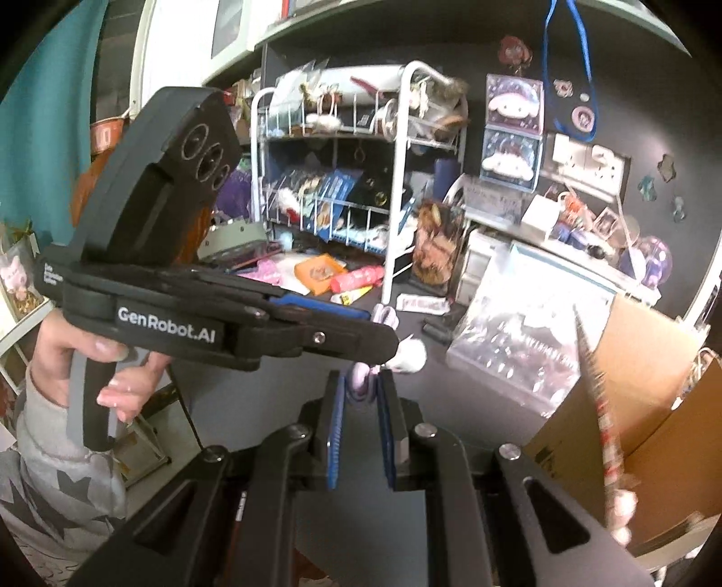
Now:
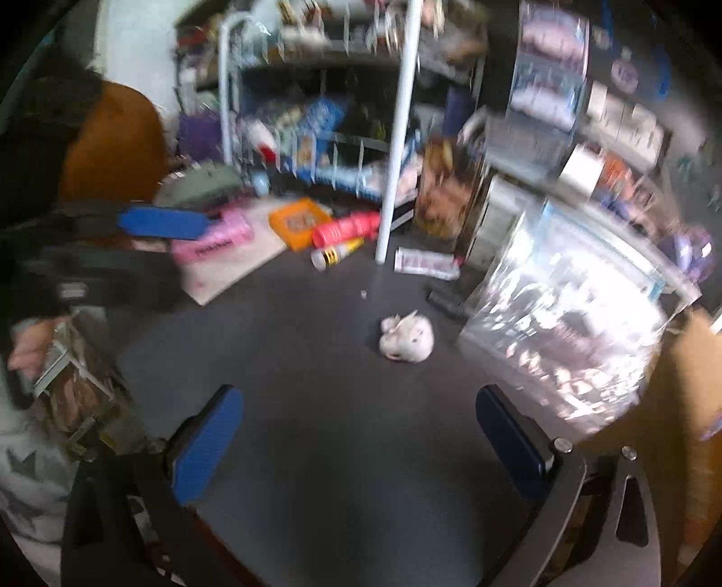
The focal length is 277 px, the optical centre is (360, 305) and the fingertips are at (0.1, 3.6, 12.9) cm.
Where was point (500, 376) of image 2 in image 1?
[483, 382]
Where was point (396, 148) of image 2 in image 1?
[394, 209]
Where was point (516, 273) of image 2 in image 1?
[490, 301]
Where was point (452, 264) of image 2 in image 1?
[444, 304]
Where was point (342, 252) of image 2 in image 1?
[354, 296]
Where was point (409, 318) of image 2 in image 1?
[406, 339]
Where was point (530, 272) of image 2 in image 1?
[502, 300]
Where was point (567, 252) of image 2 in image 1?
[533, 280]
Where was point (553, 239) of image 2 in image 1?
[521, 272]
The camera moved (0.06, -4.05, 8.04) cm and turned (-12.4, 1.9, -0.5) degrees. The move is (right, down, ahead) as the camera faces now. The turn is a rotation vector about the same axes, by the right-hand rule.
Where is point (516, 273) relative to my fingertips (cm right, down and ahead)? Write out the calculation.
Match in image 1: (490, 301)
Lens distortion: too large to triangulate
Estimated depth ≈ 23.8 cm
Right of the camera ≈ 15.2 cm
Down from the camera ≈ -3.1 cm
Offset = (right, down, depth) - fingertips = (15.2, -3.1, 23.8) - (0.1, 3.6, 12.9) = (15.1, -6.7, 10.9) cm
Is that point where the fingertips would close? no
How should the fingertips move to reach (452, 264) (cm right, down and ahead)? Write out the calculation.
Match in image 1: (444, 304)
Lens distortion: too large to triangulate
Estimated depth ≈ 35.0 cm
Right of the camera ≈ 12.2 cm
Down from the camera ≈ -5.3 cm
Offset = (right, down, depth) - fingertips = (12.2, -5.3, 35.0) - (0.1, 3.6, 12.9) = (12.1, -8.9, 22.1) cm
Is that point where the fingertips would close? no
